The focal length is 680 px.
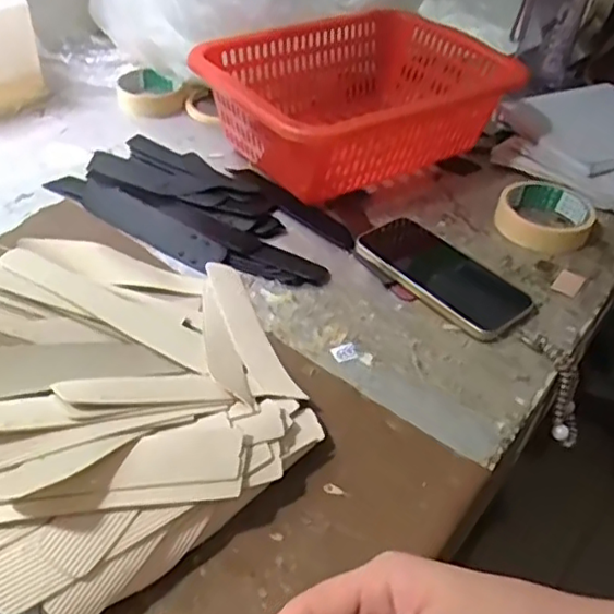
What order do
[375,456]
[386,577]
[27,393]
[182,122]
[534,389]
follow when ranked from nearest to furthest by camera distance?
1. [386,577]
2. [27,393]
3. [375,456]
4. [534,389]
5. [182,122]

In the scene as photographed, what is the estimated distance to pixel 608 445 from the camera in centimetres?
131.9

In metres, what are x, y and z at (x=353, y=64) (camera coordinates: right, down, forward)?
(0.059, -0.304, 0.857)

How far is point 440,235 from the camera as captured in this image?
0.68 m

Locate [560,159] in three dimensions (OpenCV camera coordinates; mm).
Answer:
(281, -164, 762)

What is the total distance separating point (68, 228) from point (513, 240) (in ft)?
1.43

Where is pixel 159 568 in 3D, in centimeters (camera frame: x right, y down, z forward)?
(-8.4, 14.9, 38.6)

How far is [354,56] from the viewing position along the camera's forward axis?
2.798ft

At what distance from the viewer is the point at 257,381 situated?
0.49 metres

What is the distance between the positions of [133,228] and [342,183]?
0.21m

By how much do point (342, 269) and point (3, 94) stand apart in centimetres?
47.5

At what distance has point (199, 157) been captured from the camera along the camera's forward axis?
746mm

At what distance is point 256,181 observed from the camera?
707 mm

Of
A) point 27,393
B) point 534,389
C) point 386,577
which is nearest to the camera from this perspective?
point 386,577

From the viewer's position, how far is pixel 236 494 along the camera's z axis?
1.303 ft

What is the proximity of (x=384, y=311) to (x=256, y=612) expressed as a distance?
277mm

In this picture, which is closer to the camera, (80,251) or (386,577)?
(386,577)

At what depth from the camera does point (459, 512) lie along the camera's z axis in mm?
446

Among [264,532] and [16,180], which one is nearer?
[264,532]

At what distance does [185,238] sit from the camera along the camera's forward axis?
2.068 ft

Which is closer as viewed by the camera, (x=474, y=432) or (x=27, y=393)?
(x=27, y=393)

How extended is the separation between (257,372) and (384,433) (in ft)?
0.33

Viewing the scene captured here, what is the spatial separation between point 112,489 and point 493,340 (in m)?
0.34
